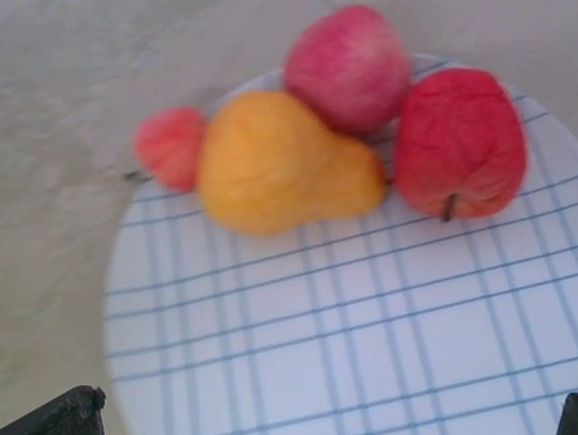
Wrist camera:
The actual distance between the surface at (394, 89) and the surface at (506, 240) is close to 8.8cm.
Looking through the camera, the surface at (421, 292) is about 23.9cm away.
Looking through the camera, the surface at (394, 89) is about 23.4cm away.
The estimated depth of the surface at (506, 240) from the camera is 23.8cm.
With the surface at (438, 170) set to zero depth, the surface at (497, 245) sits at 3.3cm.
